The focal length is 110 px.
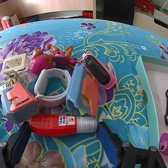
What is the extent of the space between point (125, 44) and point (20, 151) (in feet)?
0.874

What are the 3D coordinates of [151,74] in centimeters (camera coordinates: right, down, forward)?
(13.2, -2.1, 17.3)

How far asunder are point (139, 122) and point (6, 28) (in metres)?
1.512

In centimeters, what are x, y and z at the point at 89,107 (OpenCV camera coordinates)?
(0.7, 2.7, 11.9)

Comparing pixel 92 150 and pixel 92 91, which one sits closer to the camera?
pixel 92 150

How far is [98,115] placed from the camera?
0.427 feet

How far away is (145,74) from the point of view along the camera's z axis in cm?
13.3

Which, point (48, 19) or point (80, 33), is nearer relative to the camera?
point (80, 33)

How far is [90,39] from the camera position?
0.747 ft

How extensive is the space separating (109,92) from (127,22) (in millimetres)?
1197

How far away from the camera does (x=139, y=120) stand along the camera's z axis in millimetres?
125

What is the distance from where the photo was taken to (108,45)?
21.9cm

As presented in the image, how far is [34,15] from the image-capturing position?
1.165 m

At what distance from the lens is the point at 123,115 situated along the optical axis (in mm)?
130

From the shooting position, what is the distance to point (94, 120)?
11.3 centimetres

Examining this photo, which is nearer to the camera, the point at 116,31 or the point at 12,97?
the point at 12,97

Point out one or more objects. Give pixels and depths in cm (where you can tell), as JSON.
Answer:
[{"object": "pink toy", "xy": [46, 59], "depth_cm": 14.6}, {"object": "blue-and-salmon sharpener", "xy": [19, 102], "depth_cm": 9.4}, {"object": "silver cap", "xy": [87, 124], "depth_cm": 10.8}, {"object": "pink watch", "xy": [98, 70], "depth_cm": 13.1}, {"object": "white clip", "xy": [15, 66], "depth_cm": 15.3}, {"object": "white watch band", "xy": [53, 85]}]

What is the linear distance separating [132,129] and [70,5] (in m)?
1.426
